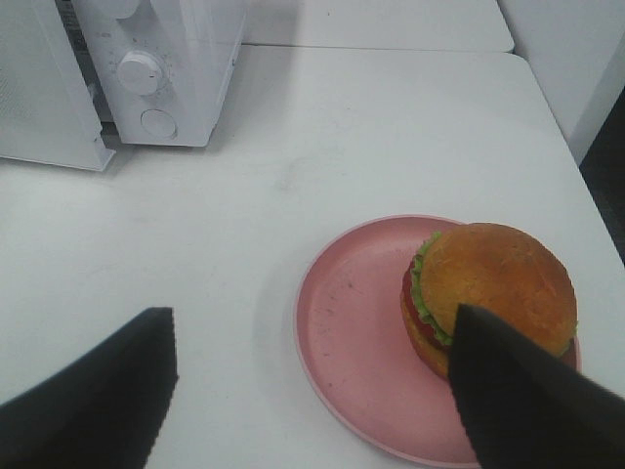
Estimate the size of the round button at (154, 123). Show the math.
Real span ≈ 3.5 cm
Opposite edges: (142, 123), (175, 123)
Apparent span = 175 - 142 = 33 px
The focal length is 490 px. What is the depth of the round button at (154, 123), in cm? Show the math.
Depth = focal length * real span / apparent span = 490 * 3.5 / 33 = 52.0 cm
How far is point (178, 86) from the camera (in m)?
0.47
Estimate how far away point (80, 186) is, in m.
0.51
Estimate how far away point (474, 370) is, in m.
0.11
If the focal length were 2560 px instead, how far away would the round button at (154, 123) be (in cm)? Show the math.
Depth = focal length * real span / apparent span = 2560 * 3.5 / 33 = 271.5 cm
